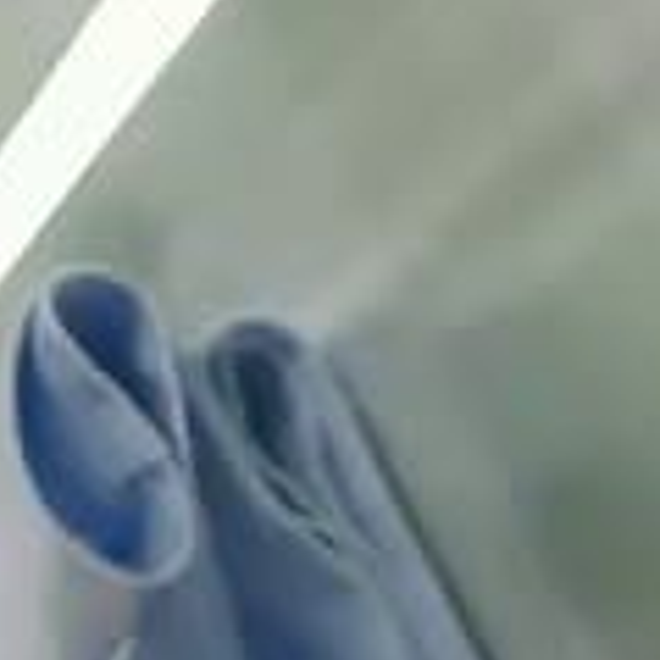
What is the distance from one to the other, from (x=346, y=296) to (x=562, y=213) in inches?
1.44

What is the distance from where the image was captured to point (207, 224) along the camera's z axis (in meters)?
0.198

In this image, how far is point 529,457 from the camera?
163 mm

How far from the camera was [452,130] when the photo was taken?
0.167m

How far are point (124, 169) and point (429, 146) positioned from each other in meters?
0.060

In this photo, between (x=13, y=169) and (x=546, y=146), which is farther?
(x=13, y=169)

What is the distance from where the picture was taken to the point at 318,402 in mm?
183

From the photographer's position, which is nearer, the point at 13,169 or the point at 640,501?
the point at 640,501

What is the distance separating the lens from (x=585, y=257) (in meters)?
0.152

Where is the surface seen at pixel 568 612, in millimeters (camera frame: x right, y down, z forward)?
(31, 37, 162)

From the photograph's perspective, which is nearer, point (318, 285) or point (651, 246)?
point (651, 246)

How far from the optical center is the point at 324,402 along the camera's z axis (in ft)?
0.600

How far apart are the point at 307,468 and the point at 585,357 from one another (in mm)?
47

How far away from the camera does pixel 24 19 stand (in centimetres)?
22.1

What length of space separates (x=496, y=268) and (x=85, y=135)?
0.268ft

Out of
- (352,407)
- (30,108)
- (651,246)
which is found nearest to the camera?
(651,246)

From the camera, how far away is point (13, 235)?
0.751 feet

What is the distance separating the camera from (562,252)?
6.20 inches

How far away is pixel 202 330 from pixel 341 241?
1.23 inches

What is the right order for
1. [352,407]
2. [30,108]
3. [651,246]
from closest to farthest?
[651,246], [352,407], [30,108]

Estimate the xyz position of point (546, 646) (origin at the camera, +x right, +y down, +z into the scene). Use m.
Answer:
(0.029, 0.042, 0.165)

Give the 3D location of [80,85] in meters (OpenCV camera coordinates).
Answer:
(-0.040, -0.039, 0.213)

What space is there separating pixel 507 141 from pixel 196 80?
5.8 cm
